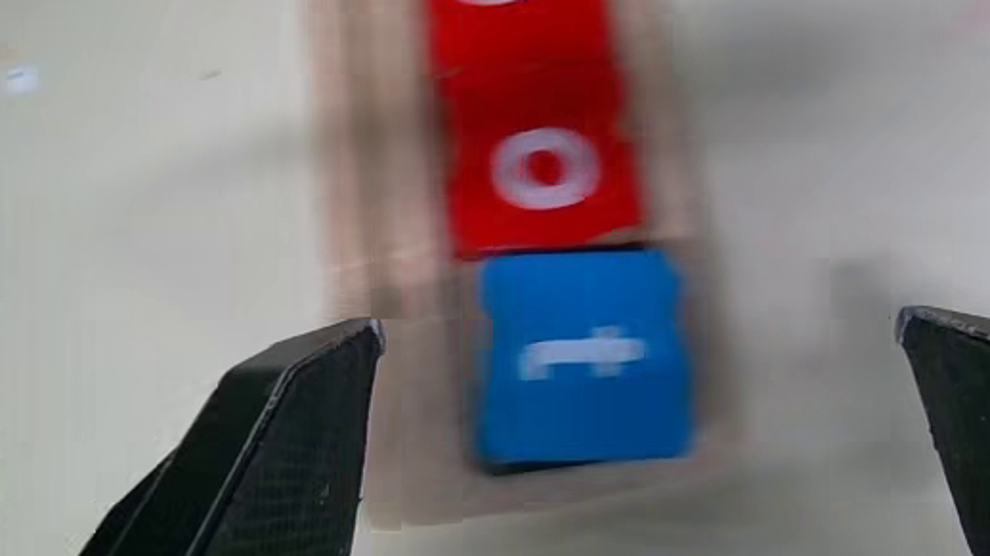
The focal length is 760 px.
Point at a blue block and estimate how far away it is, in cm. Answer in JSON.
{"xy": [587, 356], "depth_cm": 12.2}
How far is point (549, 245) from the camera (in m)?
0.130
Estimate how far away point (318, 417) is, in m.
0.080
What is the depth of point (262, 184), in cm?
14.6
